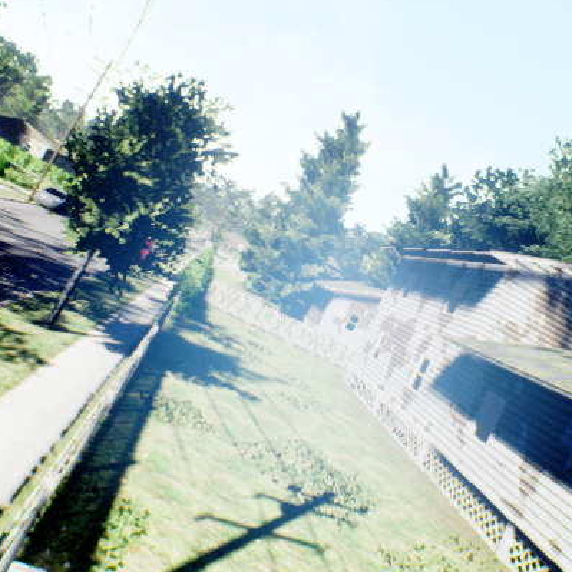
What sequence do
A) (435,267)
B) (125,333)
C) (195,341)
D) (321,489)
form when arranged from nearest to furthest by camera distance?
(321,489) → (125,333) → (195,341) → (435,267)

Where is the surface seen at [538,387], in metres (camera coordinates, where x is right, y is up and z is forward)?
(7.27, -2.89, 12.78)

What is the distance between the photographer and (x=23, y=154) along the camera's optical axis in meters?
71.9

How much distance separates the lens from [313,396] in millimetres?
18922

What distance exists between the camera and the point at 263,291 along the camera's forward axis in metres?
45.4

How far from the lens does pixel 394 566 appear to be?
908 cm

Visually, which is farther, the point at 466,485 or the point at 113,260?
the point at 466,485

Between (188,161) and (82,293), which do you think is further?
(82,293)

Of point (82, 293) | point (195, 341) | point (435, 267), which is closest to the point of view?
point (82, 293)

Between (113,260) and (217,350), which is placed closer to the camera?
(113,260)

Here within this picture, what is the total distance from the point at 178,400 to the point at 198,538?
488 cm

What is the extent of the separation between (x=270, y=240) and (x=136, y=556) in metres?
48.6

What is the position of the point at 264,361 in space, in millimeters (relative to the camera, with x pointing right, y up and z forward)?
(-846, -3316, 21287)

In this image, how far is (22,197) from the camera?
1393 inches

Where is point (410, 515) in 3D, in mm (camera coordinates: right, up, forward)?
(3222, -5744, 11945)

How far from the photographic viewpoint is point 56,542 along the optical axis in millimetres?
5984

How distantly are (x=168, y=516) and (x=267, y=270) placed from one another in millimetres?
38715

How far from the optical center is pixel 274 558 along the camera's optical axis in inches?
300

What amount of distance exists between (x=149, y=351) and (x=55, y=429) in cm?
664

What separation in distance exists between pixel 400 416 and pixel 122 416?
1274 centimetres

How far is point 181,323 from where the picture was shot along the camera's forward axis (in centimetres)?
2069

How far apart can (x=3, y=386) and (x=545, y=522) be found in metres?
11.9

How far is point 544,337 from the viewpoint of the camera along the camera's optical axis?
1698cm
